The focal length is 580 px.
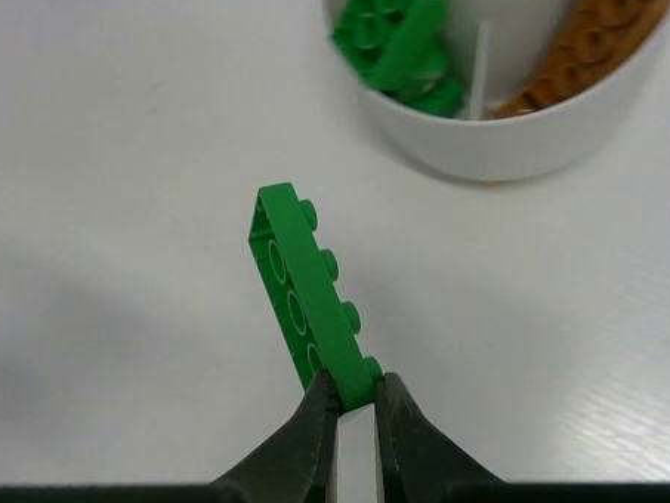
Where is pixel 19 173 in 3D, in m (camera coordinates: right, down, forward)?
(-0.220, -0.054, 0.422)

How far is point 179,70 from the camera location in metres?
0.396

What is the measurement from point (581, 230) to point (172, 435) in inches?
10.08

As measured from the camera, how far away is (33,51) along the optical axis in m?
0.443

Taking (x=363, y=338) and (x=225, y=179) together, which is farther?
(x=225, y=179)

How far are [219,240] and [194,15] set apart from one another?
0.518 ft

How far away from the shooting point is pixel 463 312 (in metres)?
0.301

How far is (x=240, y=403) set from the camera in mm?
330

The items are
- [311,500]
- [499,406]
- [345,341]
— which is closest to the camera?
[311,500]

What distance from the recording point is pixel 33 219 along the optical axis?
0.409m

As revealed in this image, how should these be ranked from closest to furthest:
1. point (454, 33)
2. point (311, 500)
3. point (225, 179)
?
point (311, 500) → point (454, 33) → point (225, 179)

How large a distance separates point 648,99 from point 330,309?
9.37 inches

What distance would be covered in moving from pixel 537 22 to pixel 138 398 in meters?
0.294

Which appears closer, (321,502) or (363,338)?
(321,502)

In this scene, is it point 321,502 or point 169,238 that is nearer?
point 321,502

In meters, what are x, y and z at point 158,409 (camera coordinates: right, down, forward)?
(-0.105, 0.094, 0.346)

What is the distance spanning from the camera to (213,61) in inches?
15.32

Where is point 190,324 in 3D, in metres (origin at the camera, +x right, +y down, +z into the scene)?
(-0.087, 0.044, 0.352)

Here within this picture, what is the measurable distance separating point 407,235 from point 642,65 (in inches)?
5.59

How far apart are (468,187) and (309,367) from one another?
0.185m

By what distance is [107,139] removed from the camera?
15.86 inches

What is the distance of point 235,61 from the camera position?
384 millimetres

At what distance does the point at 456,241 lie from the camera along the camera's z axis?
311 mm
